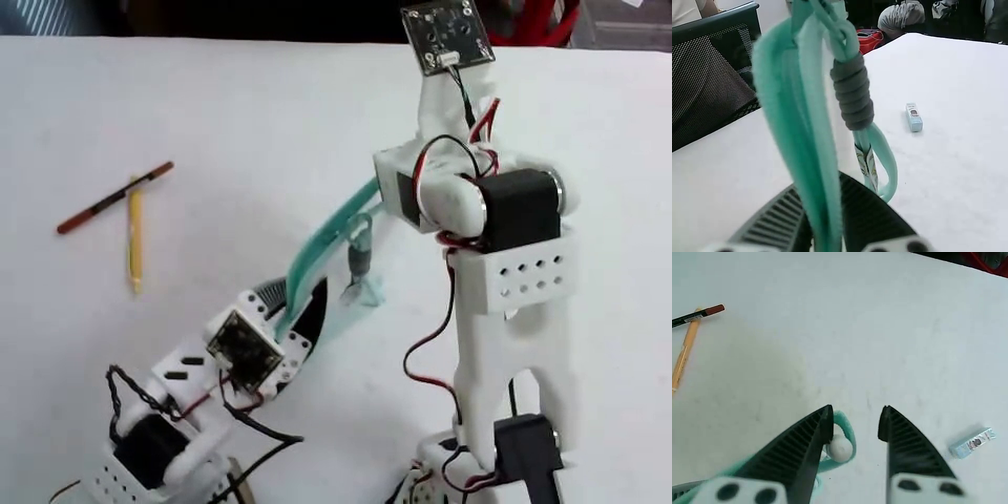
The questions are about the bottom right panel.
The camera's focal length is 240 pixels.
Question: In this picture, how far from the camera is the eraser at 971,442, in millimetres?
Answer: That's 324 mm.

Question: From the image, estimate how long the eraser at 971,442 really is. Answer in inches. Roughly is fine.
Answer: I'd put the eraser at 971,442 at 3 in.

